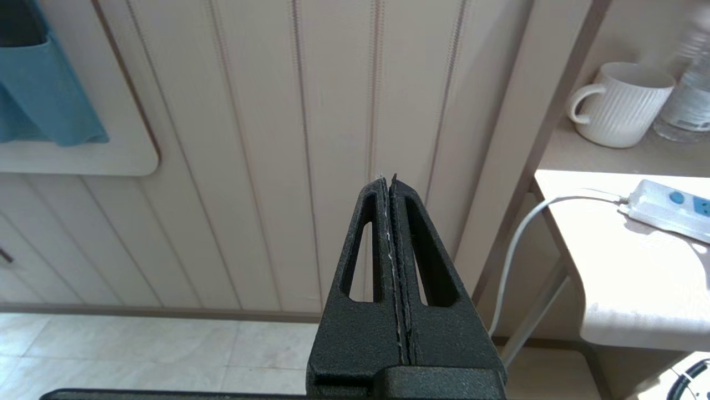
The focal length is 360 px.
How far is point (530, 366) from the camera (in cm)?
100.1
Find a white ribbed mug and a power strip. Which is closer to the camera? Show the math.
White ribbed mug: pixel (632, 88), depth ≈ 49.4 cm
Power strip: pixel (669, 209), depth ≈ 40.9 cm
Compare the depths: 40.9 < 49.4
Closer: power strip
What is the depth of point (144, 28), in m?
0.481
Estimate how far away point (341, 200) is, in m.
0.689
